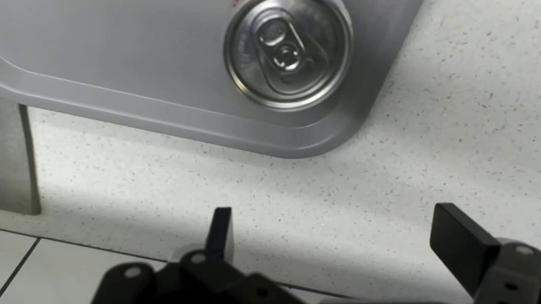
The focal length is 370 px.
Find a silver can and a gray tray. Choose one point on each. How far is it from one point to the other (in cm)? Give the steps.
Silver can: at (287, 43), depth ≈ 25.5 cm
Gray tray: at (111, 61), depth ≈ 27.0 cm
Gap across the image ≈ 12.8 cm
Depth gap = 27.0 - 25.5 = 1.5 cm
Total distance = √(gap across the image² + depth gap²) = √(12.8² + 1.5²) = 12.9 cm
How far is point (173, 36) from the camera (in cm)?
25.6
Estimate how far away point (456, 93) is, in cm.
27.5
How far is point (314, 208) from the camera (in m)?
0.355
